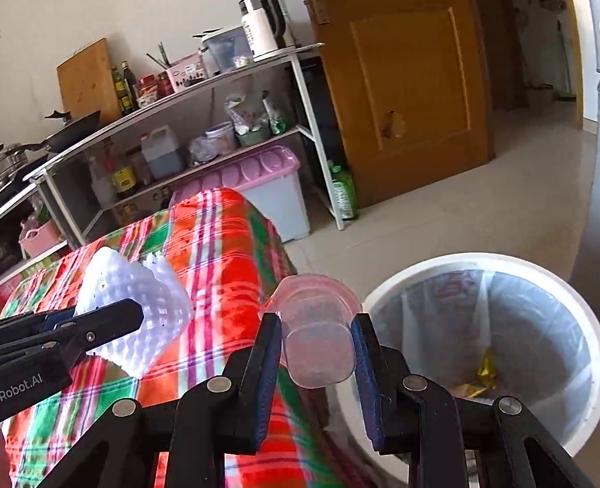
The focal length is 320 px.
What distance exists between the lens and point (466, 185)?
1.297 m

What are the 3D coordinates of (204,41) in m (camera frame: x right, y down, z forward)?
(-0.368, -0.764, 0.989)

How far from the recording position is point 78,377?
250mm

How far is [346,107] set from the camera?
1.138m

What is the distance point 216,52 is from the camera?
1023 mm

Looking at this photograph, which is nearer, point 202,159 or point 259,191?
point 259,191

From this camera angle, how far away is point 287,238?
1.280 m

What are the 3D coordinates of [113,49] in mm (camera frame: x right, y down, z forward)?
(-861, -883, 1070)

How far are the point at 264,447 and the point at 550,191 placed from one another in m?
1.514

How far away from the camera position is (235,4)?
3.649 feet

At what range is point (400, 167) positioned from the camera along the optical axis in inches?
51.04

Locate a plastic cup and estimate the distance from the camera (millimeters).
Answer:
(317, 336), 109 millimeters

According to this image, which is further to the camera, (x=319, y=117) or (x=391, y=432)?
(x=319, y=117)

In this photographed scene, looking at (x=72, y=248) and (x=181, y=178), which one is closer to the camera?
(x=72, y=248)

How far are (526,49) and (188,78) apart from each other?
9.319 feet

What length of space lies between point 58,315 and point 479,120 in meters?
1.627

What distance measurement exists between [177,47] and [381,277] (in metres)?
1.285

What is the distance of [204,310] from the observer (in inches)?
11.08
